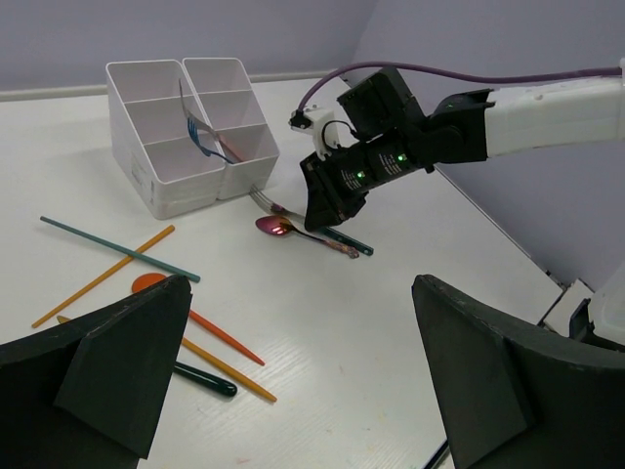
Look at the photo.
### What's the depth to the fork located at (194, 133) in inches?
16.3 inches

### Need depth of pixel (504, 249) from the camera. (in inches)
29.1 inches

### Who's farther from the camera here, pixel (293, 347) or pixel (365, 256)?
pixel (365, 256)

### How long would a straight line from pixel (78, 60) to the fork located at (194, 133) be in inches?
13.3 inches

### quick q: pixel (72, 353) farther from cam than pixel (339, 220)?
no

